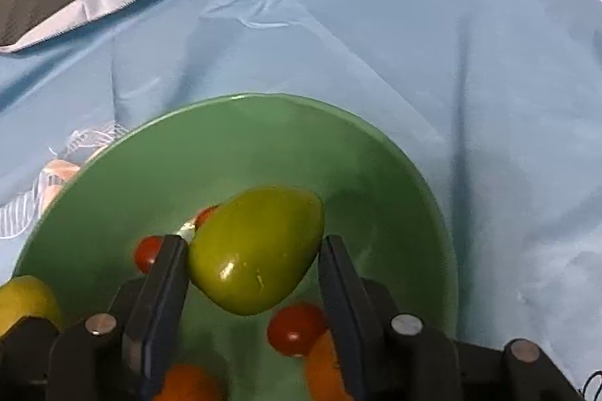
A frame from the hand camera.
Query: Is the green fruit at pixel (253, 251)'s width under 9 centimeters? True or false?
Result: true
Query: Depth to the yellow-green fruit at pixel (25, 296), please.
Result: around 12.1 centimeters
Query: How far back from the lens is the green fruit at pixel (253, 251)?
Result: around 10.3 centimeters
